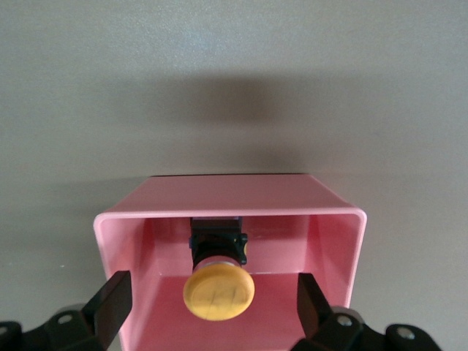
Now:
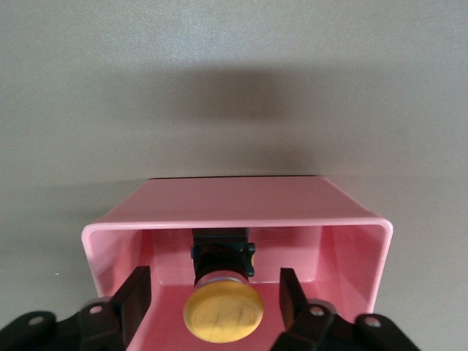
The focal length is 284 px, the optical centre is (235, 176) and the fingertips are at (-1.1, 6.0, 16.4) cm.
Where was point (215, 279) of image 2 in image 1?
[211, 263]
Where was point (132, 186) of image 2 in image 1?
[135, 183]
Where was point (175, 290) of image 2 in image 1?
[173, 281]
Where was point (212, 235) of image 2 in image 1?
[208, 227]
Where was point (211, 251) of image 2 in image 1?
[208, 239]
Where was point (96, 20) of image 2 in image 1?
[105, 32]
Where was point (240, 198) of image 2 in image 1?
[235, 192]
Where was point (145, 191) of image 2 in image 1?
[148, 187]
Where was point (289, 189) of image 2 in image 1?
[278, 185]
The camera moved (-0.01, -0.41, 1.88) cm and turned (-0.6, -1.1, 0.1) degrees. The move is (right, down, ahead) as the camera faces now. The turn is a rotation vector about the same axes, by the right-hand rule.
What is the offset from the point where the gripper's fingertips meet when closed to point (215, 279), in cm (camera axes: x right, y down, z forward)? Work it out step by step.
Same point in image 1: (211, 263)
Lens distortion: small
Corrected for the turn = (211, 263) rotated by (0.6, 1.1, -0.1) degrees = (217, 260)
Parallax in y = 260 − 279 = -19 px
Pixels from centre = 260 − 176 = 84 px
Depth = (focal length × move down − pixels from centre × move ahead) / parallax = (284 × (-0.41) − 84 × 1.88) / (-19) = (-116.44 − 157.92) / (-19) = -274.36 / (-19) = 14.4 cm
Right of the camera = (x − centre x) × depth / focal length = (215 − 235) × 14.4 / 284 = -1.0 cm
Down from the camera = (y − centre y) × depth / focal length = (279 − 176) × 14.4 / 284 = 5.2 cm
From the fingertips = (right, down, depth) − fingertips = (-1.0, 5.2, 14.4) − (-1.1, 6.0, 16.4) = (0.1, -0.8, -2.0) cm
Is that point where the fingertips would close? yes
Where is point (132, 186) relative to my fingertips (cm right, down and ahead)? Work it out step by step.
Same point in image 1: (135, 183)
Lens distortion: small
Corrected for the turn = (135, 183) rotated by (0.6, 1.1, -0.1) degrees = (141, 180)
Parallax in x = 141 − 132 = 9 px, too small to triangulate
Estimated depth ≈ 19.6 cm
Right of the camera = (x − centre x) × depth / focal length = (132 − 235) × 19.6 / 284 = -7.1 cm
Down from the camera = (y − centre y) × depth / focal length = (186 − 176) × 19.6 / 284 = 0.7 cm
From the fingertips = (right, down, depth) − fingertips = (-7.1, 0.7, 19.6) − (-1.1, 6.0, 16.4) = (-6.0, -5.3, 3.2) cm
Is that point where the fingertips would close? no
